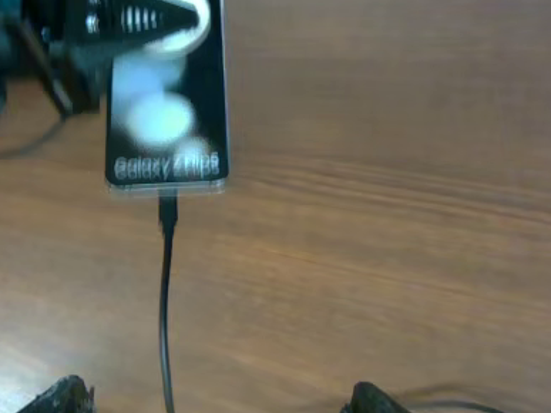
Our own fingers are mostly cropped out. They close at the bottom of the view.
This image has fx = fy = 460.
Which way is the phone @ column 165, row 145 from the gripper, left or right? left
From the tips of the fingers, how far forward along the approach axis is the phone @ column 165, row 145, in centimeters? 19.5
